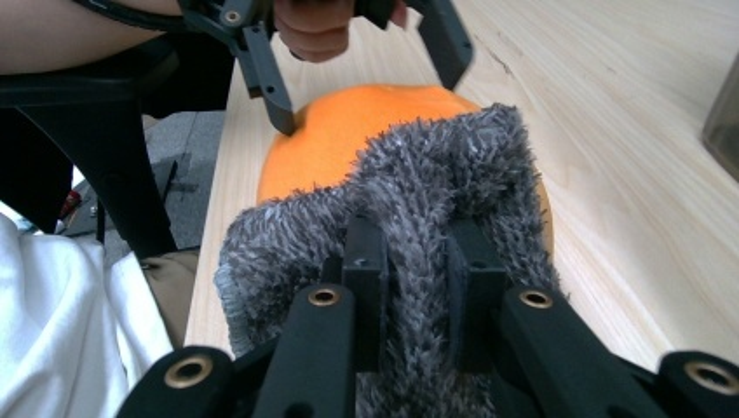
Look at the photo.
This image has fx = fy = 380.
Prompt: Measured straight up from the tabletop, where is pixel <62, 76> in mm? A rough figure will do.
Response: approximately 58 mm

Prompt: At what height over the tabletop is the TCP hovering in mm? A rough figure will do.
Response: approximately 93 mm

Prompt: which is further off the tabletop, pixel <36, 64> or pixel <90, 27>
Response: pixel <90, 27>

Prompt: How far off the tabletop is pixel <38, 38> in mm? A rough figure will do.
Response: approximately 88 mm

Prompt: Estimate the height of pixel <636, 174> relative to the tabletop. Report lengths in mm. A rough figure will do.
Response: approximately 0 mm

